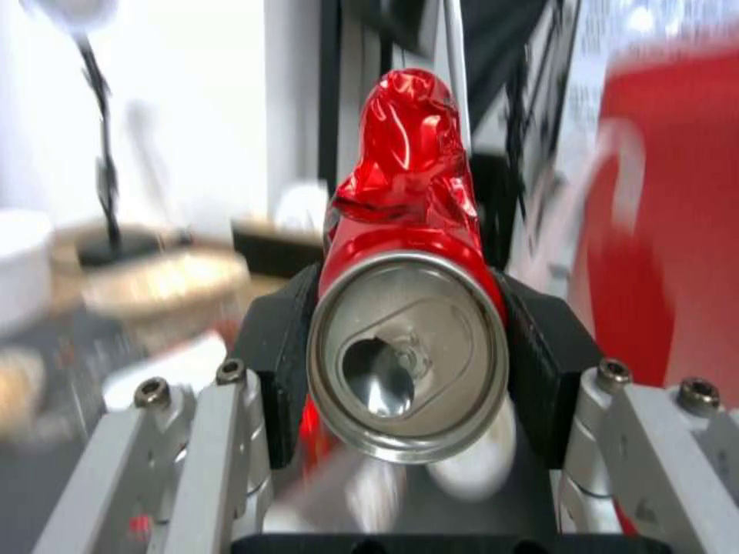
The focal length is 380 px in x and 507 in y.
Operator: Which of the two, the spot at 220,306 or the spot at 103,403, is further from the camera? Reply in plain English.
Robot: The spot at 220,306 is the farther one.
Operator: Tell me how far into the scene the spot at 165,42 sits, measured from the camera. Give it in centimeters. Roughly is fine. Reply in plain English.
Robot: About 80cm from the camera.
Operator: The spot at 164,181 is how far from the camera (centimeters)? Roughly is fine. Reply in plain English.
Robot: It's 89cm away.
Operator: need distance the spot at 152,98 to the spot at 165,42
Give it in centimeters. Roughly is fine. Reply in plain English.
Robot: It's about 10cm.
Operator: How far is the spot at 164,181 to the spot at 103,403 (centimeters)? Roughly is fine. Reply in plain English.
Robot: Around 58cm.
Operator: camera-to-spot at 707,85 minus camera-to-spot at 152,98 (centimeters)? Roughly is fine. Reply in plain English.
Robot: Close to -68cm.
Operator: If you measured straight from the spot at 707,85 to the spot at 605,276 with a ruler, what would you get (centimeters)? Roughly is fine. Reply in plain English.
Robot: 10cm or so.
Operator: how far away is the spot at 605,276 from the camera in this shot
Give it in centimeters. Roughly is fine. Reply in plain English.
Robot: 23cm, roughly.
